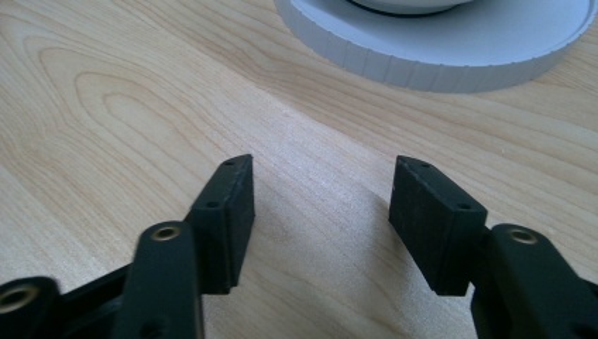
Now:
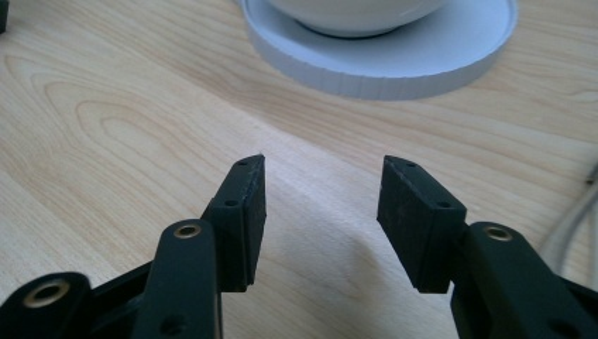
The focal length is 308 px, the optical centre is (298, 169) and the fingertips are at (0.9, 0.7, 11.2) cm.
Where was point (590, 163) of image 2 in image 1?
out of view
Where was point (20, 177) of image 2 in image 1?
[6, 159]
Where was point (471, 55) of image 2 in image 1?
[544, 45]
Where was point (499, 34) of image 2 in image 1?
[578, 22]
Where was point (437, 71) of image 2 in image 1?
[506, 61]
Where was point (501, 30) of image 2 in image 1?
[580, 18]
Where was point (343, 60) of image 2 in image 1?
[393, 41]
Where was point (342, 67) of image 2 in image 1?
[391, 49]
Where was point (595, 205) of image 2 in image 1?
out of view
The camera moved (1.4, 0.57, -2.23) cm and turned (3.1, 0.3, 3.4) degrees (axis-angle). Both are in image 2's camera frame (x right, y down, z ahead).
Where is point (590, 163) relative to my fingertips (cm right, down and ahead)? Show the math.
Same point in image 1: out of view, so can't triangulate
Estimated depth ≈ 13.8 cm
Right of the camera = (x − centre x) × depth / focal length = (590 − 298) × 13.8 / 308 = 13.1 cm
Down from the camera = (y − centre y) × depth / focal length = (163 − 169) × 13.8 / 308 = -0.3 cm
From the fingertips = (right, down, depth) − fingertips = (13.1, -0.3, 13.8) − (0.9, 0.7, 11.2) = (12.2, -1.0, 2.6) cm
Between the fingers? no
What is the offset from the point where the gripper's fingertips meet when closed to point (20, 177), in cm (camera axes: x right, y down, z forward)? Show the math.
Same point in image 1: (6, 159)
Lens distortion: small
Without the rotation = (6, 159) rotated by (-3.1, -0.3, -3.4) degrees = (3, 193)
Shift in x = 3 − 20 = -17 px
Pixels from centre = 3 − 298 = -295 px
Depth = (focal length × move right − pixels from centre × move ahead) / shift = (308 × 1.4 − (-295) × (-2.23)) / (-17) = (431.2 − 657.85) / (-17) = -226.65 / (-17) = 13.3 cm
Right of the camera = (x − centre x) × depth / focal length = (20 − 298) × 13.3 / 308 = -12.0 cm
Down from the camera = (y − centre y) × depth / focal length = (177 − 169) × 13.3 / 308 = 0.3 cm
From the fingertips = (right, down, depth) − fingertips = (-12.0, 0.3, 13.3) − (0.9, 0.7, 11.2) = (-12.9, -0.4, 2.1) cm
Between the fingers? no
